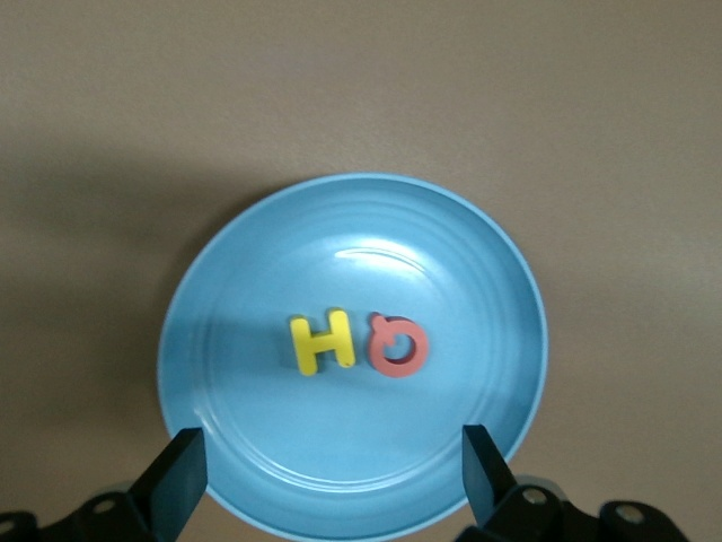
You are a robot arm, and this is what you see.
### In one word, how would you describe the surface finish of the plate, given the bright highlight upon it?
Glossy

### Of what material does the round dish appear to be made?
The dish appears to be made of plastic.

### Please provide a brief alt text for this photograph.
Two colourful letter-shaped pieces rest on a round dish between the jaws of a gripper.

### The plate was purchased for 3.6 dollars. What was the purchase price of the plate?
The plate was purchased for 3.6 dollars.

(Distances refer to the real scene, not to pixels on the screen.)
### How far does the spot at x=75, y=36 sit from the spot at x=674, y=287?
35.2 cm

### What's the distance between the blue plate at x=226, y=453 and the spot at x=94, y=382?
7.6 cm

